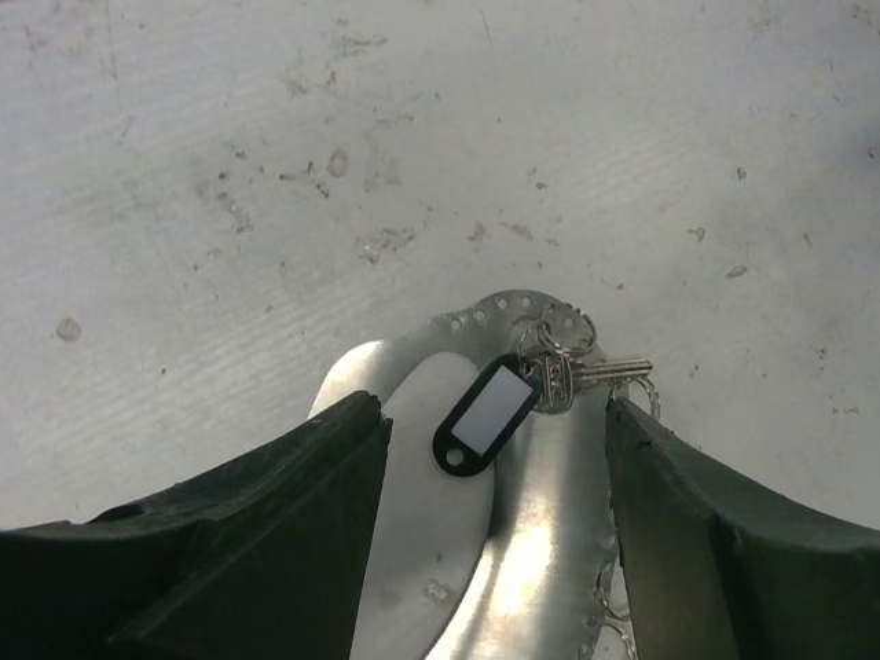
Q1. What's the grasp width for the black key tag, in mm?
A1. 22

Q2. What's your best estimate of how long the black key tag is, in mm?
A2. 42

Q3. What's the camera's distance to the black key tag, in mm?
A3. 213

